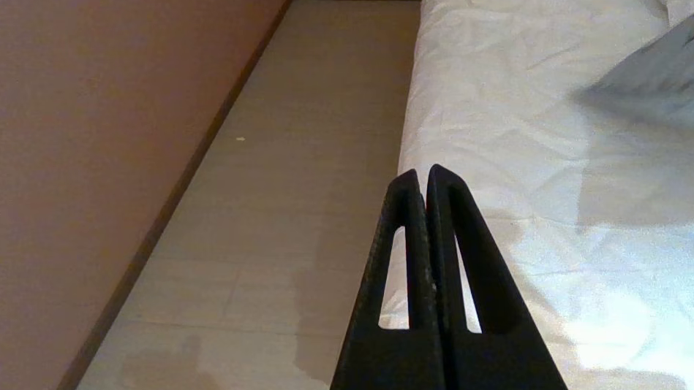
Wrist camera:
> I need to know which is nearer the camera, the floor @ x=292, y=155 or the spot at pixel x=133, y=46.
the spot at pixel x=133, y=46
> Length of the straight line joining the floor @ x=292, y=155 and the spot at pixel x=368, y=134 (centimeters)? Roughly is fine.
27 cm
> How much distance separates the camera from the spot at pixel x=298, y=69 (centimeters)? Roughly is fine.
198 cm
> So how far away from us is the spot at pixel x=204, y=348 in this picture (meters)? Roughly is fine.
1.13 m
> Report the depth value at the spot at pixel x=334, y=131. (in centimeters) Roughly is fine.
167 cm
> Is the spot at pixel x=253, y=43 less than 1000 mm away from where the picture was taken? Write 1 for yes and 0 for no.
0
